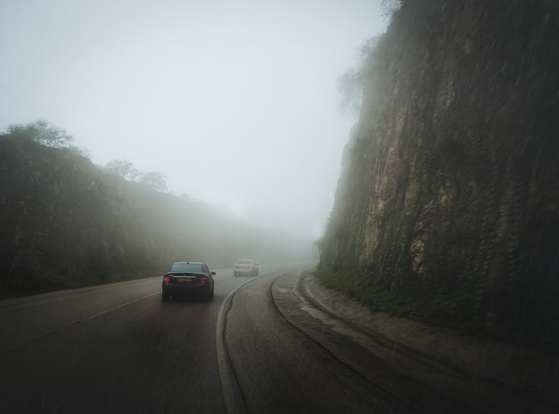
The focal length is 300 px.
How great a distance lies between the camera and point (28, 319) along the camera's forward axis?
7754mm

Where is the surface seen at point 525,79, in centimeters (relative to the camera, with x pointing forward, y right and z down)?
(771, 626, -324)

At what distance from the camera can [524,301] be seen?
6.23 meters

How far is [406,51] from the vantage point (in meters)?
14.1

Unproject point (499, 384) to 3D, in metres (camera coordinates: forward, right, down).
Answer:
(4.39, 3.18, 2.56)

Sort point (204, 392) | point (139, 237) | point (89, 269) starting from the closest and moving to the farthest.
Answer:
1. point (204, 392)
2. point (89, 269)
3. point (139, 237)

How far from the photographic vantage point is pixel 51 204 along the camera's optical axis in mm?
20109

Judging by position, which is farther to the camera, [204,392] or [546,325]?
[546,325]

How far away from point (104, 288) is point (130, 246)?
12.1m

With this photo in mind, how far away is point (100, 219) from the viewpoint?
24859mm

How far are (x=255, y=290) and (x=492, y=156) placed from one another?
1197cm

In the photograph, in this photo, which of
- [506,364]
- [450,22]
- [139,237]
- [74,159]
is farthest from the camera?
[139,237]

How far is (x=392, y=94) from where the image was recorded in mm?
15172

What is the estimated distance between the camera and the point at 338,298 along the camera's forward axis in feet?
41.2

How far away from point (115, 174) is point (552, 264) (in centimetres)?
3776

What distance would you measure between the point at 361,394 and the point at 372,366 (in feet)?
3.93

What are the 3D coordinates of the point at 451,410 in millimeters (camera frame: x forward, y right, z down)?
(3557, 2015, 2385)

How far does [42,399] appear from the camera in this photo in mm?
3428

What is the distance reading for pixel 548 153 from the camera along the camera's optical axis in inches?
269

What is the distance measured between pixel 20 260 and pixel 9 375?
609 inches

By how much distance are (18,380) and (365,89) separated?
70.4 ft

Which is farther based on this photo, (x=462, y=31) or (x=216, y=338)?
(x=462, y=31)

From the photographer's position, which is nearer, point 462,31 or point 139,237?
point 462,31
